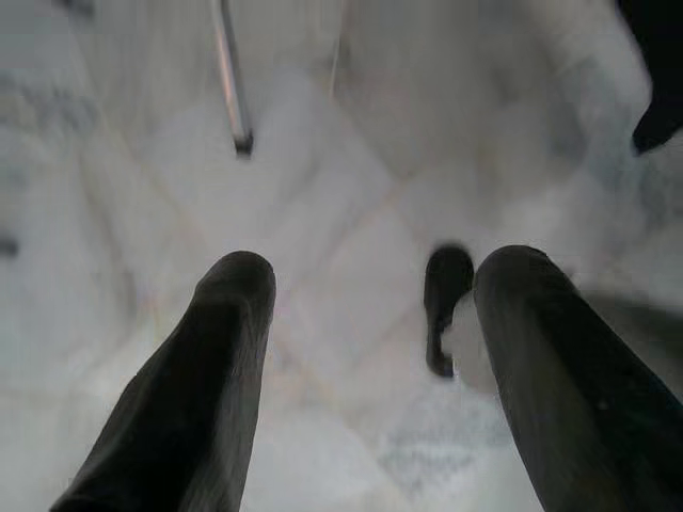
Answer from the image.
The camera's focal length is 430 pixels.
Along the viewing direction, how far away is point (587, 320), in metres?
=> Around 0.070 metres
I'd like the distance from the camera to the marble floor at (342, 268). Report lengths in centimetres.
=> Around 63.0 centimetres
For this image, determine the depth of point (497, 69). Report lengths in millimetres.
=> Around 604 millimetres
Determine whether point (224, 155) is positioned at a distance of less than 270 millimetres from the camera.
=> No
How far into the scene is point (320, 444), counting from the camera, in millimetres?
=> Around 644 millimetres
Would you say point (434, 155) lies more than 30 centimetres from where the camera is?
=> Yes
